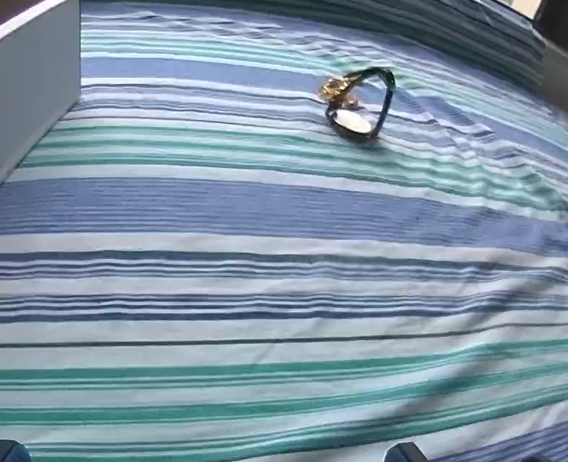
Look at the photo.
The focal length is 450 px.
- Is a bed visible? Write 1 for yes and 0 for no.
- 1
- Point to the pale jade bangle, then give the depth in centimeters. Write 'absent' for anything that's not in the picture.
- absent
- Work out how far the spot at pixel <426, 20> is from the camera's viewpoint. A rough figure will do. Tell me briefly.
- It's about 70cm away.
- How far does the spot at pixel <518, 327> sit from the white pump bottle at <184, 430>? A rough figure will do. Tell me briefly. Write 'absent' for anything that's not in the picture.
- absent
- Say whether the spot at pixel <332, 365> is located less than 18cm from the camera that shot this. Write 1 for yes and 0 for no.
- 0
